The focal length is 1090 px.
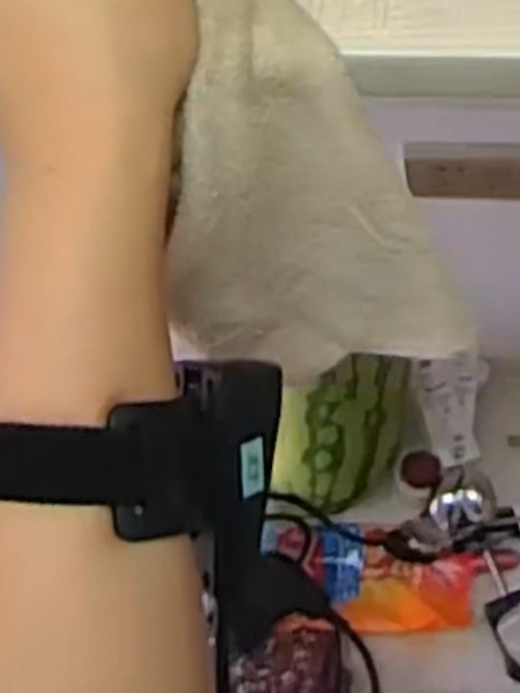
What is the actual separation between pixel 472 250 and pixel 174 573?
2.426ft

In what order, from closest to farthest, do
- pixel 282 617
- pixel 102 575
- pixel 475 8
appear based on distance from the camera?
pixel 102 575
pixel 475 8
pixel 282 617

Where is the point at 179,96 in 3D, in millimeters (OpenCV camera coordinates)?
(-24, -73, 317)

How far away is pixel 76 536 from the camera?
0.284 meters

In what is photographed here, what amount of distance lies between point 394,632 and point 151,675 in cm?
68.9

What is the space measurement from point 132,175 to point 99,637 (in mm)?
118

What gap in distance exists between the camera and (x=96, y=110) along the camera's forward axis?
0.983ft

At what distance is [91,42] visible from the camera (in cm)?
30.1

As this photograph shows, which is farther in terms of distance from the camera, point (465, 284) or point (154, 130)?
point (465, 284)

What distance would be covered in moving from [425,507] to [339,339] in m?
0.621

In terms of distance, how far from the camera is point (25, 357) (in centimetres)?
28.5

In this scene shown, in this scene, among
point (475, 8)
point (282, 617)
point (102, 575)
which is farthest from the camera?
point (282, 617)

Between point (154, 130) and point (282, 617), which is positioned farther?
point (282, 617)

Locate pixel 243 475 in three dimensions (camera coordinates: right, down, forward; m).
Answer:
(-0.004, 0.039, 0.344)

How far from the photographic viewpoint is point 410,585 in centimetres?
96.9

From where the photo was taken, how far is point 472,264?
997 mm

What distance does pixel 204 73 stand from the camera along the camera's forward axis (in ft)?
1.045

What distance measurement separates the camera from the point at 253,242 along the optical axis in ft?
1.192

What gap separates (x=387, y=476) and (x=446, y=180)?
29.9cm

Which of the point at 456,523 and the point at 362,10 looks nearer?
the point at 362,10

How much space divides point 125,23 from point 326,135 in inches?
2.91

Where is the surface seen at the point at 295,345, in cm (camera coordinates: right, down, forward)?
(1.4, -0.1, 41.4)

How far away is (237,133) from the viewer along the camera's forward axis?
0.330 metres
